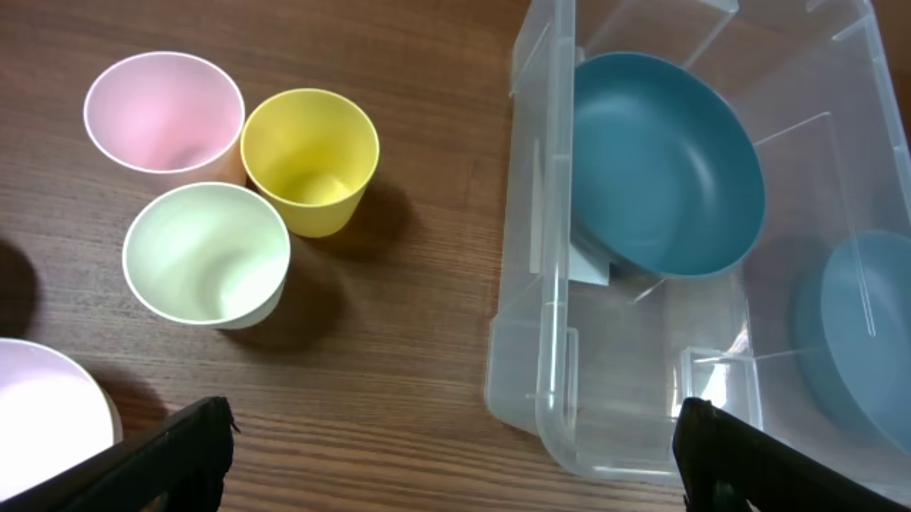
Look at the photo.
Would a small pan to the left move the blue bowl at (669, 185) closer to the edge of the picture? Yes.
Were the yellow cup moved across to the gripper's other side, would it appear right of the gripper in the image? Yes.
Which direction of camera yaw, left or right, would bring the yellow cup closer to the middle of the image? Left.
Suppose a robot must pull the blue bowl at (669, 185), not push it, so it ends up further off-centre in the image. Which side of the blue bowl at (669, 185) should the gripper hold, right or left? Right.
